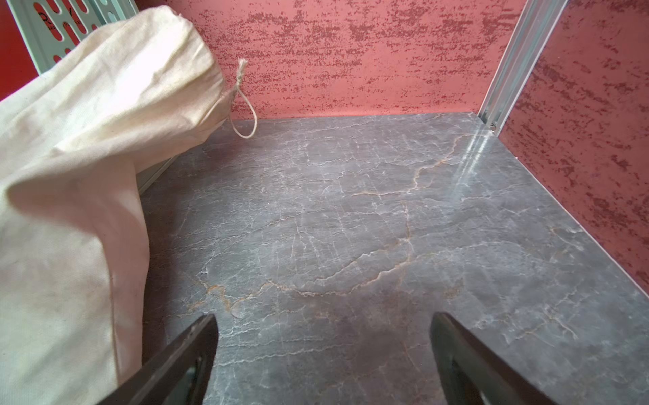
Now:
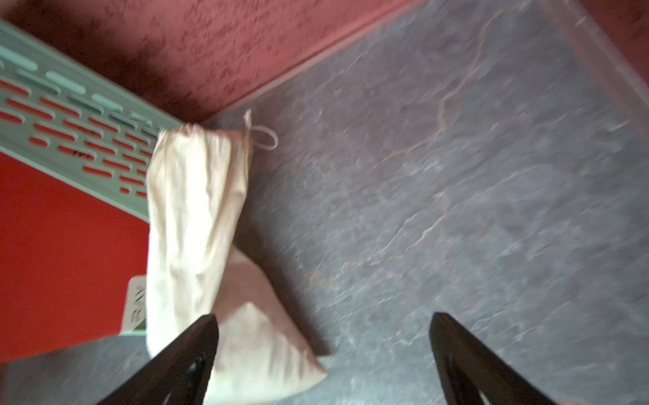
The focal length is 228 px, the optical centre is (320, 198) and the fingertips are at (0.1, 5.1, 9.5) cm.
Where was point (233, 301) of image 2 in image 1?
[74, 217]
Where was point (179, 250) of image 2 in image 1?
[60, 106]
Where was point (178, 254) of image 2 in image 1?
[54, 110]
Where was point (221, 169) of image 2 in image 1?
[185, 72]
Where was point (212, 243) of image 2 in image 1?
[115, 133]
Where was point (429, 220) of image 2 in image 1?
[388, 262]
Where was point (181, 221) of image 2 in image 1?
[96, 81]
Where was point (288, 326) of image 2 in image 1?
[131, 325]
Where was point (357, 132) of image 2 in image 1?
[335, 167]
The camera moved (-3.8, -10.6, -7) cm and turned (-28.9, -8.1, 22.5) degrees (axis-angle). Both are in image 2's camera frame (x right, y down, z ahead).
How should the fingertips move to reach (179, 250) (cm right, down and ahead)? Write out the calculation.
Match in image 1: (60, 106)
Lens distortion: small
Corrected for the turn = (60, 106) rotated by (28.9, 8.1, -22.5) degrees = (39, 92)
Disparity in y = 92 − 250 = -158 px
Pixels from centre = 92 − 198 = -106 px
Depth = (focal length × move down − pixels from centre × move ahead) ÷ disparity = (228 × (-10.6) − (-106) × (-7)) ÷ (-158) = (-2416.8 − 742) ÷ (-158) = -3158.8 ÷ (-158) = 20.0 cm
Right of the camera ≈ -12.4 cm
Down from the camera ≈ 4.3 cm
From the fingertips = (right, down, depth) − fingertips = (-12.4, 4.3, 20.0) − (0.1, 5.1, 9.5) = (-12.5, -0.8, 10.5) cm
Between the fingers? no
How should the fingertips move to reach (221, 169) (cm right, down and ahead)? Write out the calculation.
Match in image 1: (185, 72)
Lens distortion: small
Corrected for the turn = (185, 72) rotated by (28.9, 8.1, -22.5) degrees = (101, -26)
Disparity in y = -26 − 169 = -195 px
Pixels from centre = -26 − 198 = -224 px
Depth = (focal length × move down − pixels from centre × move ahead) ÷ disparity = (228 × (-10.6) − (-224) × (-7)) ÷ (-195) = (-2416.8 − 1568) ÷ (-195) = -3984.8 ÷ (-195) = 20.4 cm
Right of the camera ≈ -8.9 cm
Down from the camera ≈ -2.4 cm
From the fingertips = (right, down, depth) − fingertips = (-8.9, -2.4, 20.4) − (0.1, 5.1, 9.5) = (-9.0, -7.5, 10.9) cm
Between the fingers? no
